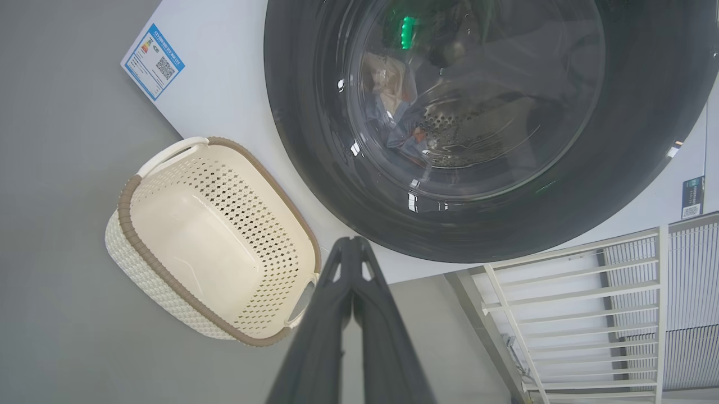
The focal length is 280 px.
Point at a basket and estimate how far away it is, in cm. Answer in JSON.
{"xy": [210, 242], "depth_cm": 48.1}
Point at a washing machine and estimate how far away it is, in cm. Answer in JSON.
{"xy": [510, 83], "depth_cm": 33.2}
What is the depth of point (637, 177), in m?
0.29
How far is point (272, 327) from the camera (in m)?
0.40
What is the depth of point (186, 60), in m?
0.39
